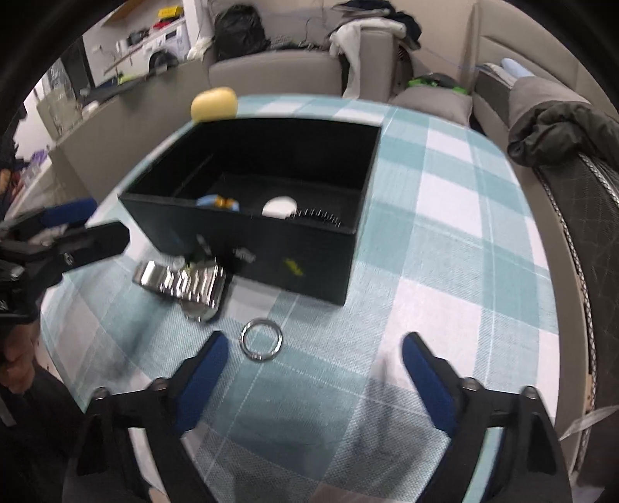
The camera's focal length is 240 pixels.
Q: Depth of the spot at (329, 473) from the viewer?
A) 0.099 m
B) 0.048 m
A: A
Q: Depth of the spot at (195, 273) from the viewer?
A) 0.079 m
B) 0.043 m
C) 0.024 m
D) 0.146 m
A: D
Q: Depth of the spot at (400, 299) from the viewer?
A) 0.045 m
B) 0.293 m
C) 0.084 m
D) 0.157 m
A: D
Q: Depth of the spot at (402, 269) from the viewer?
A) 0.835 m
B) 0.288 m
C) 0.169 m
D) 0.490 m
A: C
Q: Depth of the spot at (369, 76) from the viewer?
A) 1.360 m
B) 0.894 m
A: B
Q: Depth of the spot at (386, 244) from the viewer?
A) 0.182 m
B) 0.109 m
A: A
